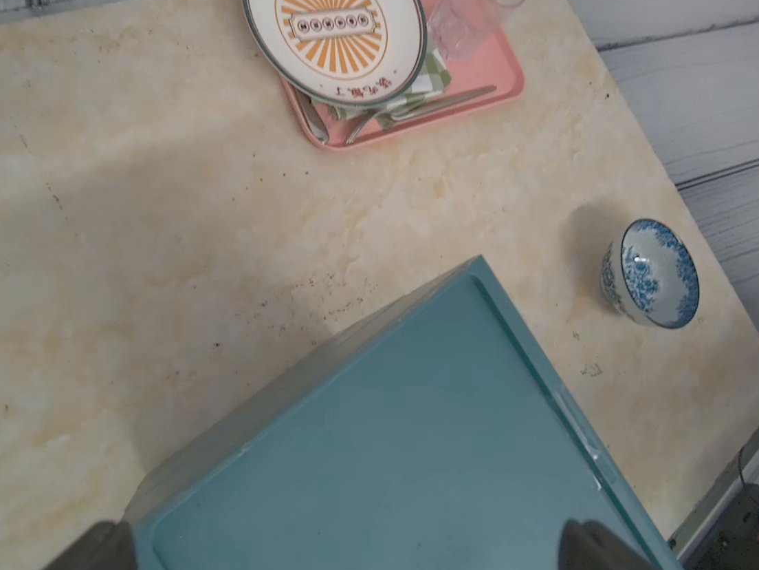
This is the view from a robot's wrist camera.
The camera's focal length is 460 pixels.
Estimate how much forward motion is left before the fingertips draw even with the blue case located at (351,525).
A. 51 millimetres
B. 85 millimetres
A. 51 millimetres
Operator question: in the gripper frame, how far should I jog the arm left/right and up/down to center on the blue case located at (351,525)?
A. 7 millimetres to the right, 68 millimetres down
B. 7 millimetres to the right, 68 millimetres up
A. 7 millimetres to the right, 68 millimetres down
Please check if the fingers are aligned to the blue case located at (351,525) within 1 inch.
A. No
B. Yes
A. No
